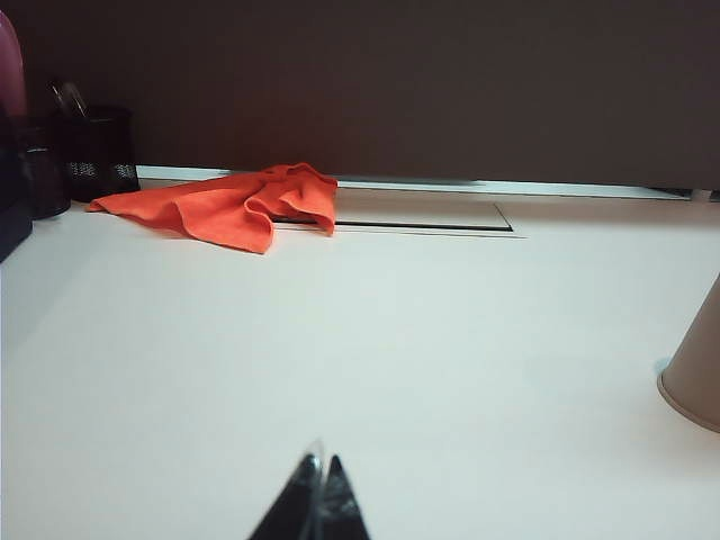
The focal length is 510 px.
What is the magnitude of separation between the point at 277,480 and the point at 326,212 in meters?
0.354

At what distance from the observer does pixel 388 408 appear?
13.24 inches

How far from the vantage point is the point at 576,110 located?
66.3cm

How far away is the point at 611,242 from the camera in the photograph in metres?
0.597

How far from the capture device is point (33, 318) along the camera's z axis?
403 millimetres

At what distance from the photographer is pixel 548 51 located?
0.625 metres

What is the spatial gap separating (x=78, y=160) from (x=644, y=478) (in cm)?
63.6

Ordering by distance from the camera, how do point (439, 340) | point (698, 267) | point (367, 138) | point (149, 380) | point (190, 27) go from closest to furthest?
point (149, 380) < point (439, 340) < point (698, 267) < point (190, 27) < point (367, 138)

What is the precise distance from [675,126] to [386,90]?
15.19 inches

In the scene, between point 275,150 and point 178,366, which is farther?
point 275,150

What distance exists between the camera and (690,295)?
1.627 feet

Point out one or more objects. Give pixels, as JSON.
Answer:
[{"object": "black mesh pen holder", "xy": [99, 152]}]

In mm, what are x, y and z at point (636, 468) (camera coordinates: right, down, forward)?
(158, 117, 304)

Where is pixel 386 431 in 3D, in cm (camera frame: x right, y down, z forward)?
(1.0, 10.0, 31.9)

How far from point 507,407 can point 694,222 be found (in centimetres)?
49.3

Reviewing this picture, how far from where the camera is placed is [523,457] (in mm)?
306

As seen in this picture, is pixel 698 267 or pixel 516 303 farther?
pixel 698 267

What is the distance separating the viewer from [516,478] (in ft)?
0.960
